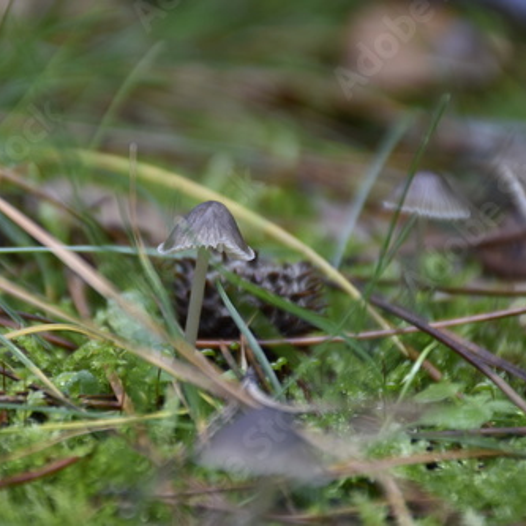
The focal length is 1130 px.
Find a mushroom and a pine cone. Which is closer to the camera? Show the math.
Mushroom: pixel (204, 240), depth ≈ 30.4 cm
Pine cone: pixel (247, 304), depth ≈ 35.0 cm
Compare the depths: 30.4 < 35.0
Closer to the camera: mushroom
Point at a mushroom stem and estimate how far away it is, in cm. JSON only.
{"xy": [196, 296], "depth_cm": 31.6}
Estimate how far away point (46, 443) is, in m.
0.29
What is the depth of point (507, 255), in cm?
47.2
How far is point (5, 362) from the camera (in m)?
0.32
